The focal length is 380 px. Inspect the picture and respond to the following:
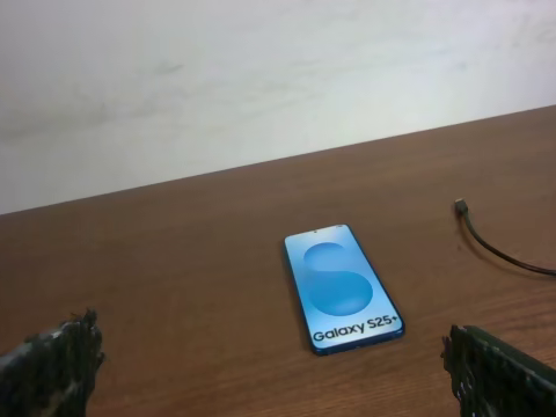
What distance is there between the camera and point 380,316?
0.306 metres

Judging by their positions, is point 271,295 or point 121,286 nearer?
point 271,295

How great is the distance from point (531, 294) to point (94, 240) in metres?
0.491

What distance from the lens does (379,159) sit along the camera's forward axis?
574mm

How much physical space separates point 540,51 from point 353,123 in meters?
0.325

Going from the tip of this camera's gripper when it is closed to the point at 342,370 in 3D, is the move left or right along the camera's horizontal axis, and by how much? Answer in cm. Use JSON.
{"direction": "right", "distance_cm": 4.7}

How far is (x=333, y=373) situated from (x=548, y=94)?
0.649 meters

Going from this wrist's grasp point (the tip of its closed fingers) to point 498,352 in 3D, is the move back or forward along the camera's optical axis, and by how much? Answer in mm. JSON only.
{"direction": "back", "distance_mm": 17}

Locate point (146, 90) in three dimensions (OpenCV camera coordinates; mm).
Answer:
(-195, -175, 560)

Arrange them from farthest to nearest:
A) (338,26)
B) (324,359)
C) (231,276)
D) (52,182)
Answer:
1. (52,182)
2. (338,26)
3. (231,276)
4. (324,359)

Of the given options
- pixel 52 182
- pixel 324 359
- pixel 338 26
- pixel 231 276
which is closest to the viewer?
pixel 324 359

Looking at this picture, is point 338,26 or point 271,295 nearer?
point 271,295

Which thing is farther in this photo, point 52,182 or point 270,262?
point 52,182

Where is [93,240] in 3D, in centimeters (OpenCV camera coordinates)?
(-24.4, 4.2, 49.7)

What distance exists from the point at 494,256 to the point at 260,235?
245 millimetres

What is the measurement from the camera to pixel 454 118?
0.642m

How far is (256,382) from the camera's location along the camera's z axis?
0.914ft

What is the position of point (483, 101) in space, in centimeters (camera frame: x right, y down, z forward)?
(35.1, -18.3, 63.4)

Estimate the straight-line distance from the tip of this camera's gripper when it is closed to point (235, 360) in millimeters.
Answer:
223

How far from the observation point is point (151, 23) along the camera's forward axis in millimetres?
520

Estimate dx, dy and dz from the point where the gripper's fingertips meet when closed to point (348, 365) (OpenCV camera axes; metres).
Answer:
(0.052, 0.083, 0.184)

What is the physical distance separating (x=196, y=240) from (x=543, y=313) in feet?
1.158

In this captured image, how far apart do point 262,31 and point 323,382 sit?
1.546ft

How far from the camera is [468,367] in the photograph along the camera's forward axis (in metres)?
0.089

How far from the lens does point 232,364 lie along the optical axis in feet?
0.972

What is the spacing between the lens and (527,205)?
41.3 centimetres

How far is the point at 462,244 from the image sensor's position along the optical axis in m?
0.375
